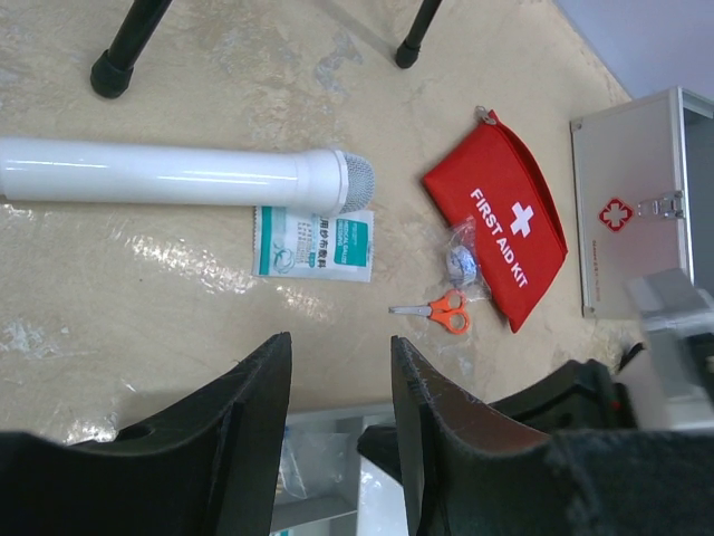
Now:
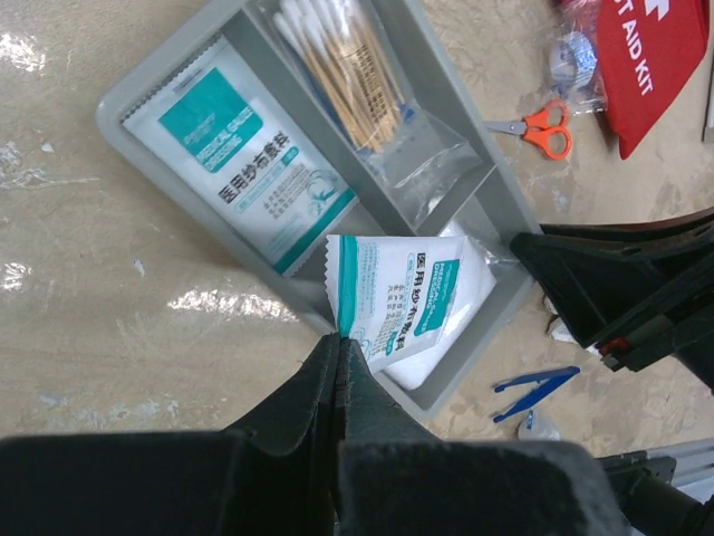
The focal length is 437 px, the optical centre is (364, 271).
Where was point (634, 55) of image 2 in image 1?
[508, 260]
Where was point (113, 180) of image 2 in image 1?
[107, 353]
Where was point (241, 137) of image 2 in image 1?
moved
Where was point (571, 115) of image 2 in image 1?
[467, 301]
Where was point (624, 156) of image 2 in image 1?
[514, 331]
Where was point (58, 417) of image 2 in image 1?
out of view
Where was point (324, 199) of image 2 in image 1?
moved
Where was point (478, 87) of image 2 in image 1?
[391, 282]
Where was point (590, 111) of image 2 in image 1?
[482, 298]
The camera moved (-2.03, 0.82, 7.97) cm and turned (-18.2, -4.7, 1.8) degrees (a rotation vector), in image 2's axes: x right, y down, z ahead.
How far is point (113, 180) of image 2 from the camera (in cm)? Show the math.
Match in image 1: (107, 353)
Lens distortion: small
Without the rotation = (107, 353) rotated by (18.2, 4.7, -1.8) degrees = (156, 219)
Shift in x = 156 − 113 = 43 px
Pixels from centre = 156 − 364 = -208 px
Depth = (focal length × move right − pixels from centre × move ahead) / shift = (437 × (-2.03) − (-208) × 7.97) / 43 = (-887.11 − (-1657.76)) / 43 = 770.65 / 43 = 17.9 cm
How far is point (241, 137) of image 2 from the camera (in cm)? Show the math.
Match in image 1: it moved, so can't triangulate
Depth ≈ 20.5 cm
